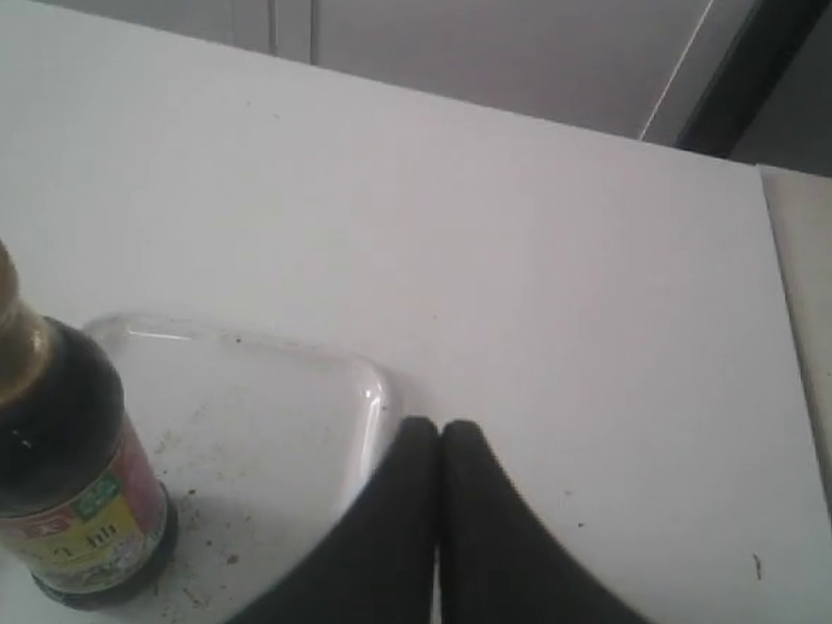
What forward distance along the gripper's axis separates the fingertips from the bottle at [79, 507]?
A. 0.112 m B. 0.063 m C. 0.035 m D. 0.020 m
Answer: A.
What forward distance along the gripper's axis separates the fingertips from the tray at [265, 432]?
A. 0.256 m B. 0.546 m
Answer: A.
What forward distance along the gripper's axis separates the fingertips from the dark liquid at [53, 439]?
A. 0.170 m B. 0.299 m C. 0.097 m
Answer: C.
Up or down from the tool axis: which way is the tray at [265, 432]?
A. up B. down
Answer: B.
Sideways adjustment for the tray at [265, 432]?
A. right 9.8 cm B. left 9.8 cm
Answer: B.
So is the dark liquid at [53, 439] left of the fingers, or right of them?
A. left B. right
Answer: A.
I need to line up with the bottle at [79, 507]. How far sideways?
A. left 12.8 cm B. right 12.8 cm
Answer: A.
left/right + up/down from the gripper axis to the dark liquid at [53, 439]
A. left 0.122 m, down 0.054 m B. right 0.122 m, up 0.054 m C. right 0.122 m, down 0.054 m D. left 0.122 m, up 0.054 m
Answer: A.
